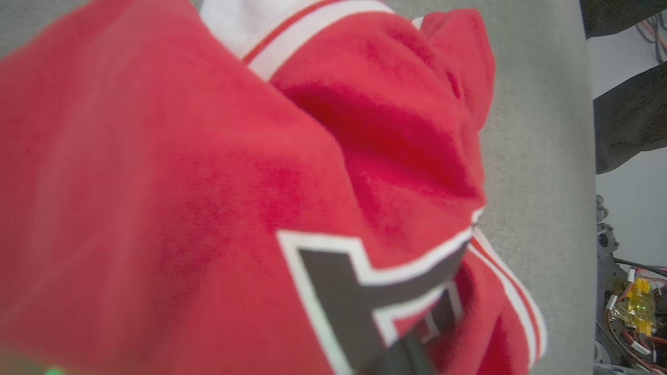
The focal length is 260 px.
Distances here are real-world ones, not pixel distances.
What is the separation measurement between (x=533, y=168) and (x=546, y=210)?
32mm

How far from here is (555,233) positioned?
17.7 centimetres

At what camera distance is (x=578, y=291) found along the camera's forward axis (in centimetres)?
17.1

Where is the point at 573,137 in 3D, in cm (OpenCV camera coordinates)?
(20.1, -5.1, 20.5)

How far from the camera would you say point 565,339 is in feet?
0.525

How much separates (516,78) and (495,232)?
0.131 meters

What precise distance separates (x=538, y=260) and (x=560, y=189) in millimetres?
62

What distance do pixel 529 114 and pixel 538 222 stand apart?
0.087m

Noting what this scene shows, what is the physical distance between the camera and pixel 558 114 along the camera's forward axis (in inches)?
8.11

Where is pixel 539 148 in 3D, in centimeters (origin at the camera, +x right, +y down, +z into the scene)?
(15.8, -3.8, 19.0)

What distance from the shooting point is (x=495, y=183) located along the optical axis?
16.9cm

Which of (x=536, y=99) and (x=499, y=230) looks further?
(x=536, y=99)

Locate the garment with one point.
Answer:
[208,183]

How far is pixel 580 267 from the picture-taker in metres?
0.176

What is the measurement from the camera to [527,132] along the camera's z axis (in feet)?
0.624

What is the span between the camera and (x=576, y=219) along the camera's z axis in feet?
0.608
